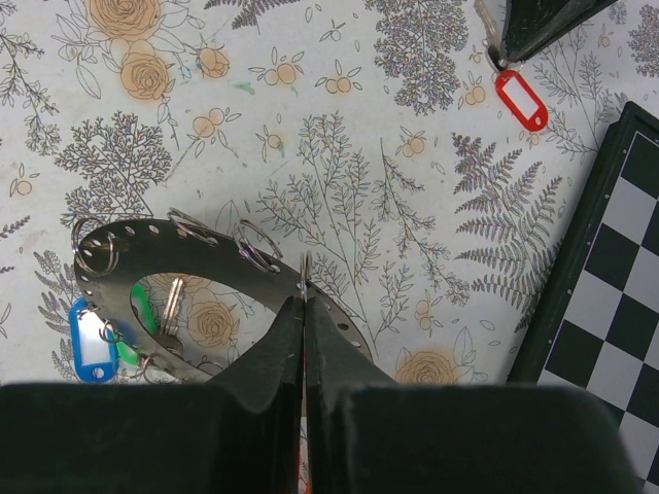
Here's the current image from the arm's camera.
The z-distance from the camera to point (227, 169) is 0.260 metres.
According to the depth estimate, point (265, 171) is 0.267 metres from the camera.
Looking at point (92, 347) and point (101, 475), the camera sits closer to point (101, 475).
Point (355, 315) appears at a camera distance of 0.279 metres.
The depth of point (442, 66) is 0.302 metres.
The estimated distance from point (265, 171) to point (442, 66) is 0.141 metres.
